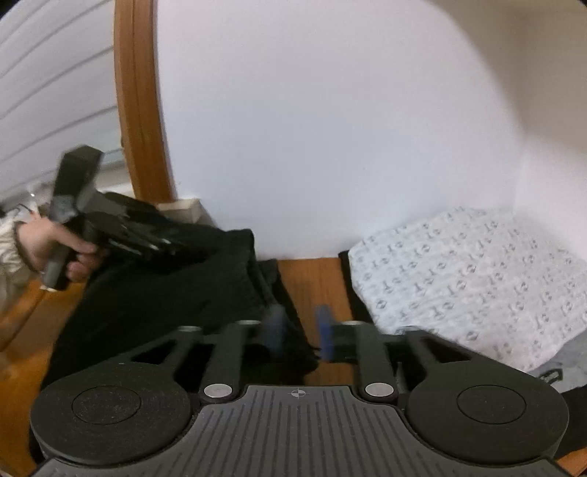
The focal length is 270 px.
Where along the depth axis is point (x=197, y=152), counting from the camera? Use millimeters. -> 408 millimetres
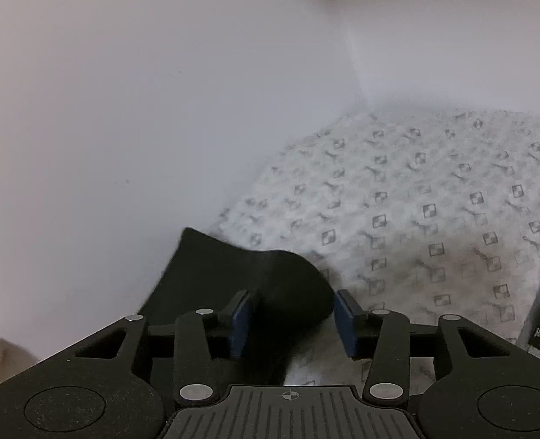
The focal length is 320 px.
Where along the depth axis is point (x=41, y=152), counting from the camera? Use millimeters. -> 317 millimetres
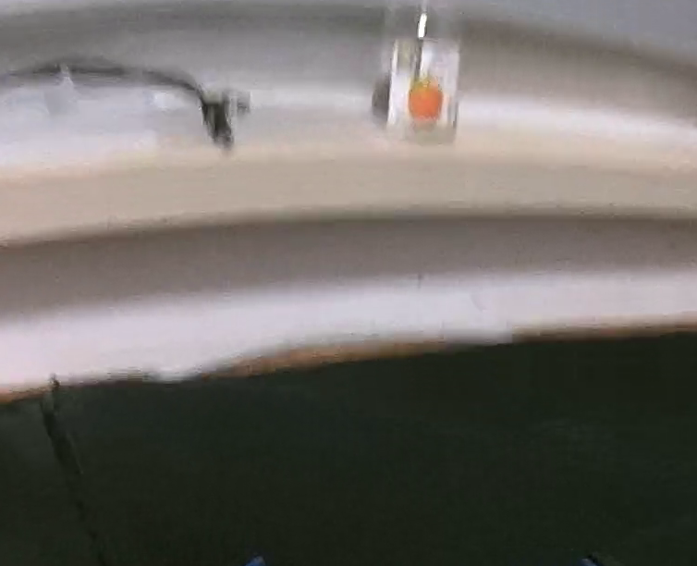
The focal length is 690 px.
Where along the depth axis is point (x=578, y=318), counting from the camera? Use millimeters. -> 434 millimetres
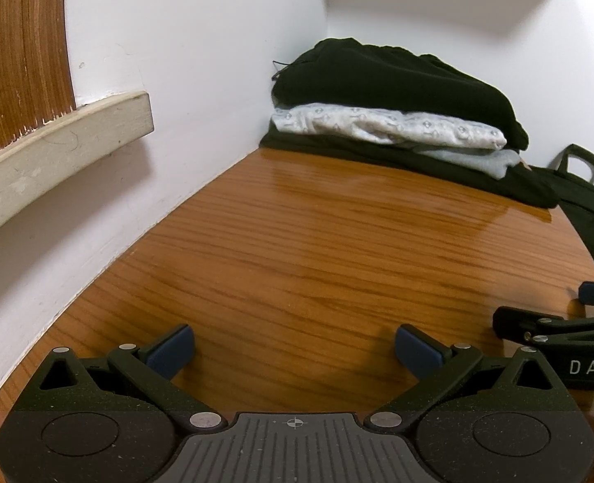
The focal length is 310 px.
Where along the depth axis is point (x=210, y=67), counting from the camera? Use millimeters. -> 253 millimetres
